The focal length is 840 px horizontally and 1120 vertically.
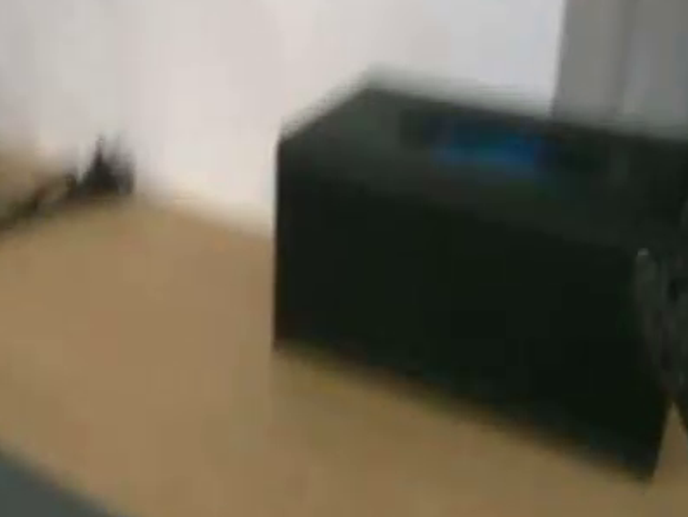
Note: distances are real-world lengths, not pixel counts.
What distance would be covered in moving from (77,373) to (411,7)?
0.26 meters

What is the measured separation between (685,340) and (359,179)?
314mm

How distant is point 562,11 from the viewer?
1.620 ft

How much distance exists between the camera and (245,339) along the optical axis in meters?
0.48

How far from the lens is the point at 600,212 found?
0.39m

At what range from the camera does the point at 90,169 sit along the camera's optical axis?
642mm

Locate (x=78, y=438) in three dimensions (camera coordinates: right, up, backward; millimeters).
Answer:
(-129, -66, -395)

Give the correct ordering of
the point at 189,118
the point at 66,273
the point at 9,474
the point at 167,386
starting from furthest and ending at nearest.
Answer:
the point at 189,118
the point at 66,273
the point at 167,386
the point at 9,474

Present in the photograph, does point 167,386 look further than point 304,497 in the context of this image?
Yes

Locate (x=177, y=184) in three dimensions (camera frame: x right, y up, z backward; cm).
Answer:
(-13.1, 4.3, -64.8)

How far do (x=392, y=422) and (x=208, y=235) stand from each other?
0.731ft

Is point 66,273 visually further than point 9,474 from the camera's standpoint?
Yes

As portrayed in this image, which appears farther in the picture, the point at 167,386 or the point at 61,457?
the point at 167,386

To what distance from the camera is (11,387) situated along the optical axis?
1.392 feet

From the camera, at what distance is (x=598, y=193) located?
399 millimetres

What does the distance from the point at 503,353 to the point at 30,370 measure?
246 millimetres

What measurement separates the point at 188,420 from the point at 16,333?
13.1 centimetres

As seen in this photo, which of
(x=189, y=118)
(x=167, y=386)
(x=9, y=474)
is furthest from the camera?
(x=189, y=118)

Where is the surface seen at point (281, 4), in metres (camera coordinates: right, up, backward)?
(-0.044, 0.128, -0.573)

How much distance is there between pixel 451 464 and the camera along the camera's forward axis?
401mm

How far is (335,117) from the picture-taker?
1.558 feet

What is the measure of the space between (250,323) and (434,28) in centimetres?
17.5

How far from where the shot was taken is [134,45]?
25.21 inches
